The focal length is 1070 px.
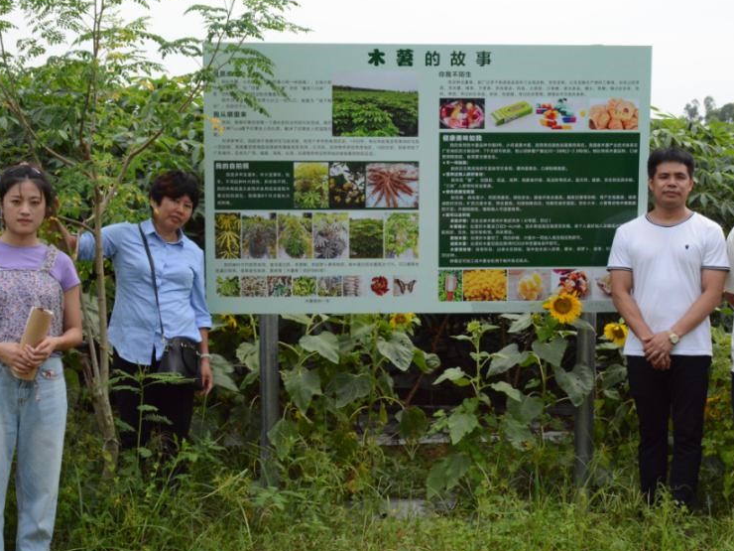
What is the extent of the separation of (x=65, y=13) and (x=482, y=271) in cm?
212

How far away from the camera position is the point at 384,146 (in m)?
4.89

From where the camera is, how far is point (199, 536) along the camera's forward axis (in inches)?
157

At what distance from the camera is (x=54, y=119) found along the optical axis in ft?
13.8

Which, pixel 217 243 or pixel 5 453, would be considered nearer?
pixel 5 453

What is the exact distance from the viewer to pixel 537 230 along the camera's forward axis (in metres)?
4.98

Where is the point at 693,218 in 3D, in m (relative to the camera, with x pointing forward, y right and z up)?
(4.56, 1.41, 0.24)

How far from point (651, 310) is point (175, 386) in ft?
6.64

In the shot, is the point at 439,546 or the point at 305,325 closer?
the point at 439,546

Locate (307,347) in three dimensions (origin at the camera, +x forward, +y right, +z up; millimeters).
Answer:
(4932, -271, -334)

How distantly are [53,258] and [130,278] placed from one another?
646mm

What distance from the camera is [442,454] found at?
5672 mm

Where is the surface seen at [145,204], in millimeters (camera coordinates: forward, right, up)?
(4861, -995, 320)

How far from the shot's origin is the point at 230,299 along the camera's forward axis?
16.1ft

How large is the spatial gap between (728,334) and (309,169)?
7.58 feet

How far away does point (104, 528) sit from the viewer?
13.1ft

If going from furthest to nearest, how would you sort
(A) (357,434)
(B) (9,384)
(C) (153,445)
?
(A) (357,434) > (C) (153,445) > (B) (9,384)

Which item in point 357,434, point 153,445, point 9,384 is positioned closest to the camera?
point 9,384

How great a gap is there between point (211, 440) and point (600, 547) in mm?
1789

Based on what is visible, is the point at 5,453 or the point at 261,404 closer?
the point at 5,453

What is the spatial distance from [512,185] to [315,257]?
97cm

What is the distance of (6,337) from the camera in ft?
11.8

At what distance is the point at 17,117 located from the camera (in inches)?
182
